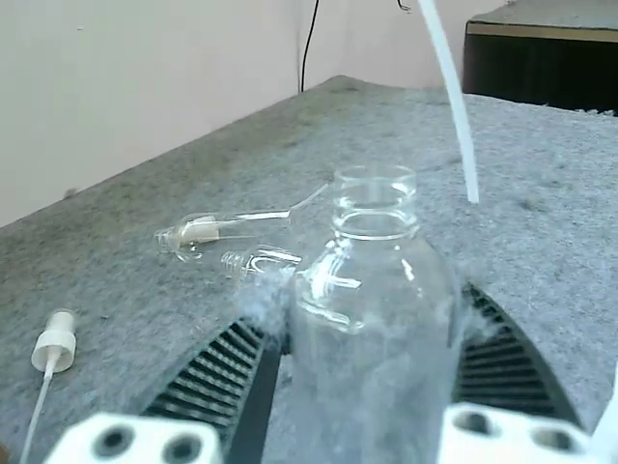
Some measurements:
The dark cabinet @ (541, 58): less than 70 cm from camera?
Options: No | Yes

No

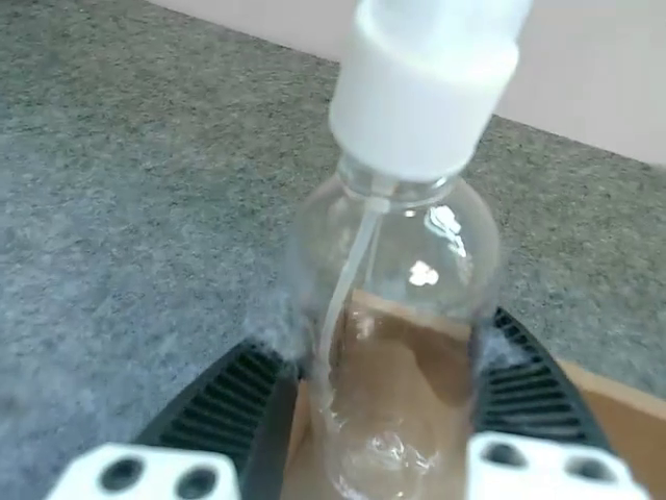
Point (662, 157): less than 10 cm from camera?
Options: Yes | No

No

